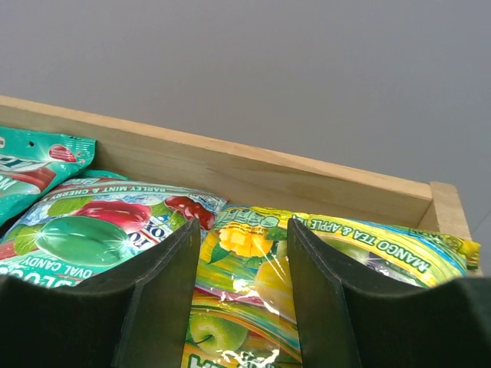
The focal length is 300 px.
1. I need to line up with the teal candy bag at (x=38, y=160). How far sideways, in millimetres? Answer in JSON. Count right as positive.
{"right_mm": -162}
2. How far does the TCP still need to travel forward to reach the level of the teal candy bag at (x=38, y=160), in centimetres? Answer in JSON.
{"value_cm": 8}
